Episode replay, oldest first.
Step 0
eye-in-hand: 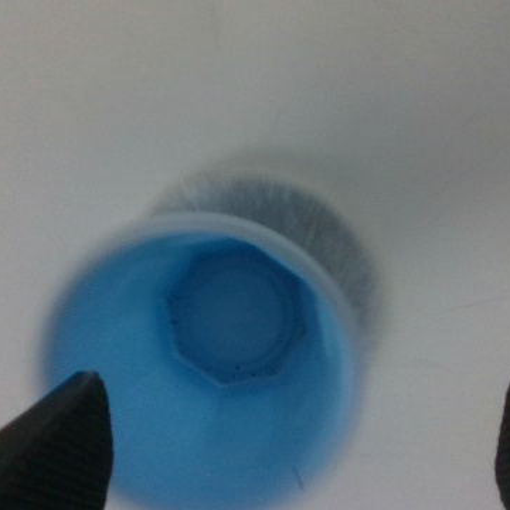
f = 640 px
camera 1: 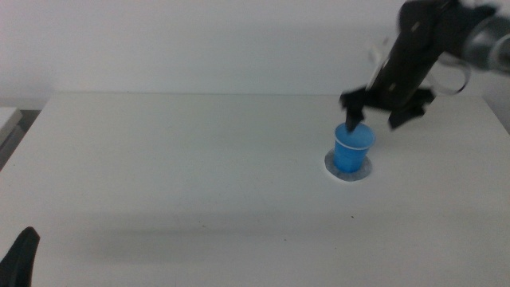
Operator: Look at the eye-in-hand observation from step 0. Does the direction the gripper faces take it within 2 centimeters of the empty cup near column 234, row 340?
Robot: no
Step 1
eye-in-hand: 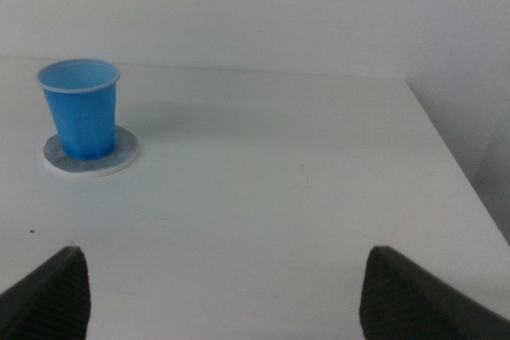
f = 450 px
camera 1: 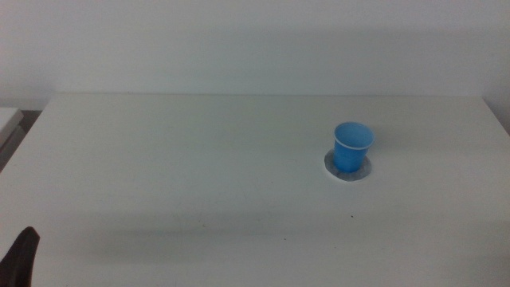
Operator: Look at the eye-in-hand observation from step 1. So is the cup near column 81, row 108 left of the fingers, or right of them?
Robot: Easy: left.
